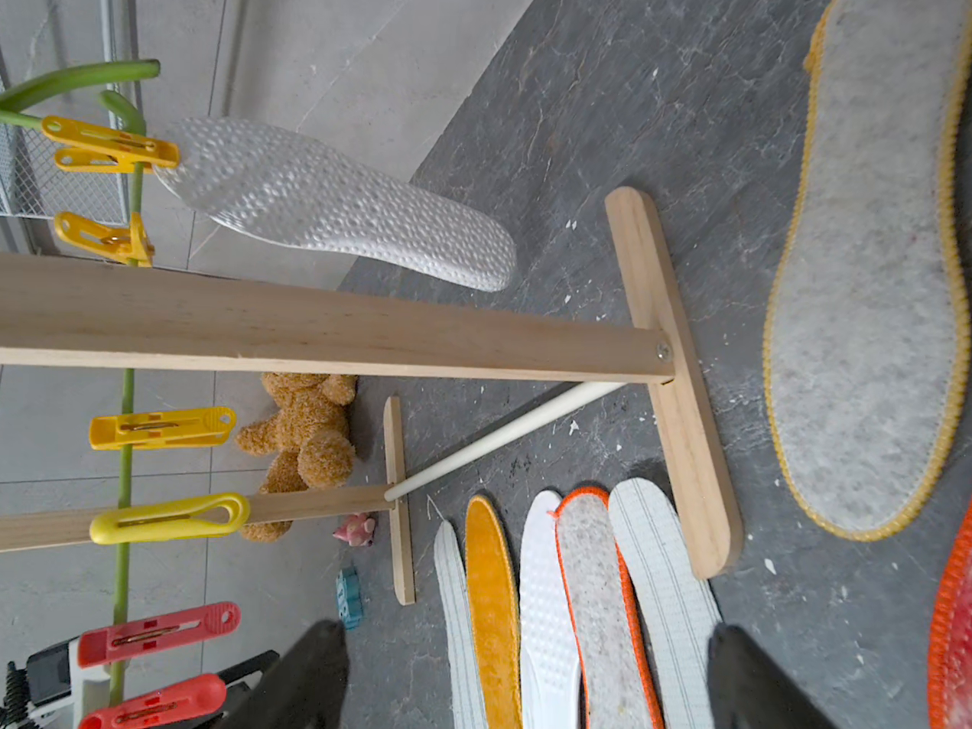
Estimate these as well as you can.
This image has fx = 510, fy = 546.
How far does the hand have to reach forward to get level with the yellow clip at (x=170, y=519)?
=> 11.2 centimetres
Is the gripper currently to the right of the yellow clip at (x=170, y=519), so that it must move left? Write 1 for yes and 0 for no.
=> 1
